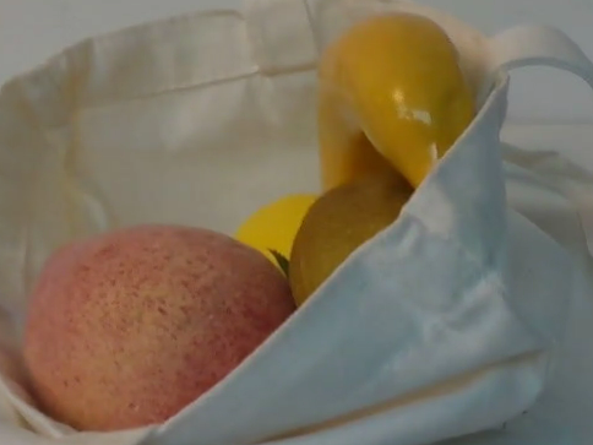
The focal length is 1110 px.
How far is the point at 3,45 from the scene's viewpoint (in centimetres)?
55.9

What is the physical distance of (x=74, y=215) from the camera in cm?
38.4

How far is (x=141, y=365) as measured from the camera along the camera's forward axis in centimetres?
26.4

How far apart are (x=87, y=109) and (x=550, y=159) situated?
21.2 cm

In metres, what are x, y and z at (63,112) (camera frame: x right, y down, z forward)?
(-0.076, -0.036, 0.385)

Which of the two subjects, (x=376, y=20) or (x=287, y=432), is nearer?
(x=287, y=432)

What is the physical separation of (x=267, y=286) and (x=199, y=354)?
29mm

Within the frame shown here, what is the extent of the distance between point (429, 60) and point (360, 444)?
0.362ft

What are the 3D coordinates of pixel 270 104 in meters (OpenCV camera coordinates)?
(-0.009, -0.040, 0.392)

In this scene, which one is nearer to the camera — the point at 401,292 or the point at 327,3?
the point at 401,292

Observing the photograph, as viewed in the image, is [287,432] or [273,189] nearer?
[287,432]

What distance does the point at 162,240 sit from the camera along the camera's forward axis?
0.940 ft

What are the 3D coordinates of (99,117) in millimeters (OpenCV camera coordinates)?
(-65, -35, 392)

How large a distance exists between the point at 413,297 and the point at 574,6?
29.1cm

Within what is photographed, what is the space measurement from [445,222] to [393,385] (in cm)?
4.0

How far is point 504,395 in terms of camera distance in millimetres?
265

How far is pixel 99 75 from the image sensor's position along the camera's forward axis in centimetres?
38.3

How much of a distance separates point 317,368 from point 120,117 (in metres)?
0.175

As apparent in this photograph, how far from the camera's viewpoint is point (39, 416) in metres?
0.267

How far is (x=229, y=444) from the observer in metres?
0.251

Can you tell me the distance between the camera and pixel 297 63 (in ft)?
1.253
